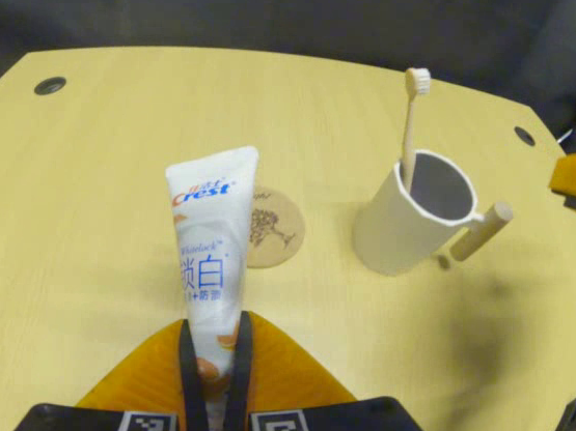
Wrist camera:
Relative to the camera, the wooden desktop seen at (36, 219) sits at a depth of 300 millimetres.
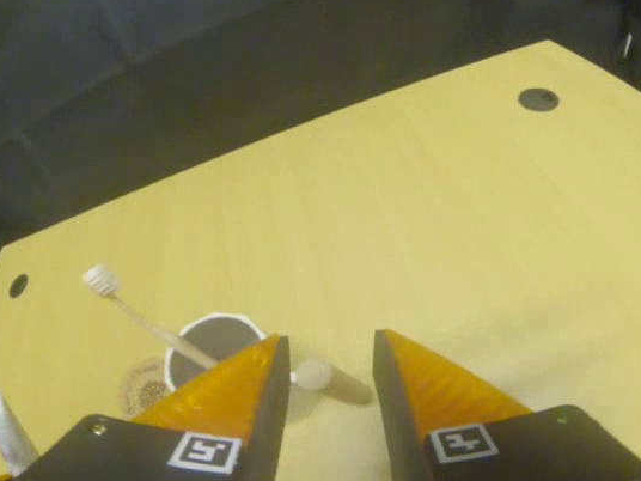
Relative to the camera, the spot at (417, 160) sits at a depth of 437 millimetres.
